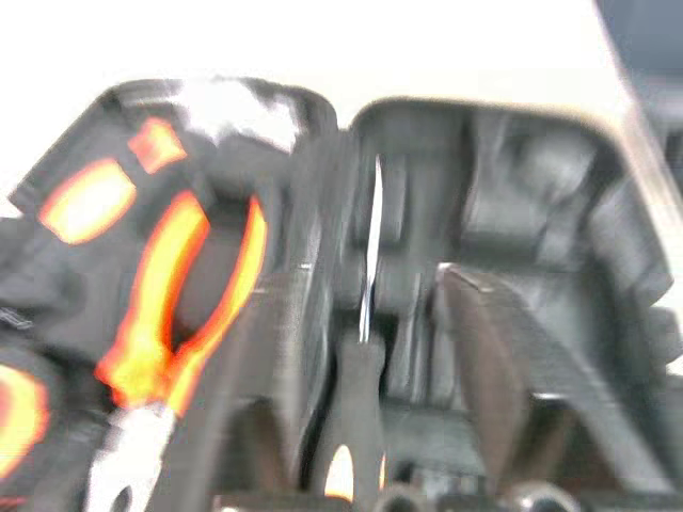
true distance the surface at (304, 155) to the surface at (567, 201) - 128 millimetres
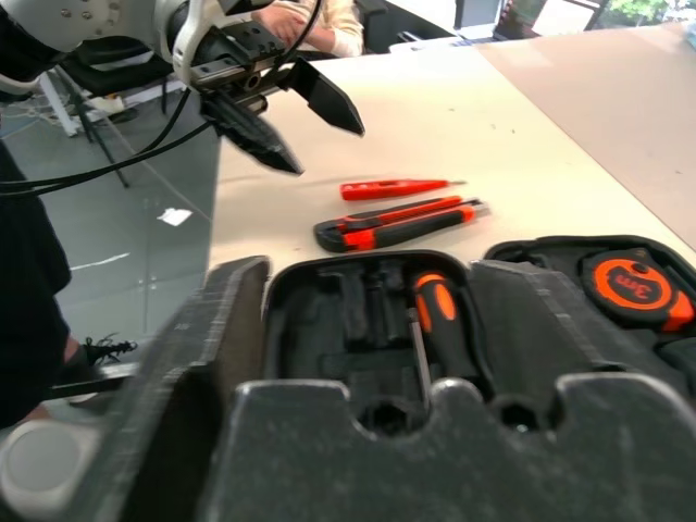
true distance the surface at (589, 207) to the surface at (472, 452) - 376 millimetres
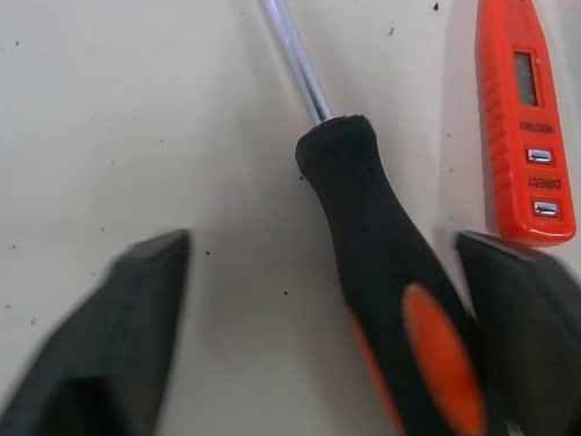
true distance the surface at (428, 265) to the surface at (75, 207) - 77 millimetres
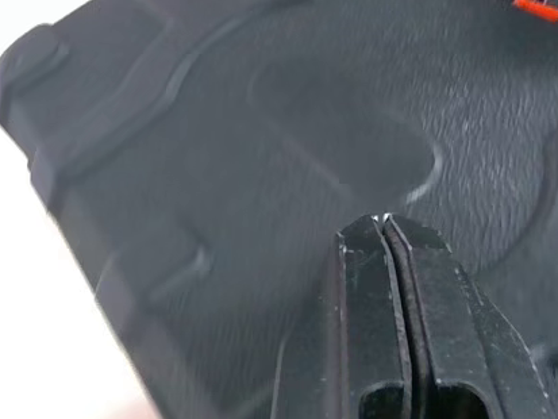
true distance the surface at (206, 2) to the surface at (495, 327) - 137 millimetres
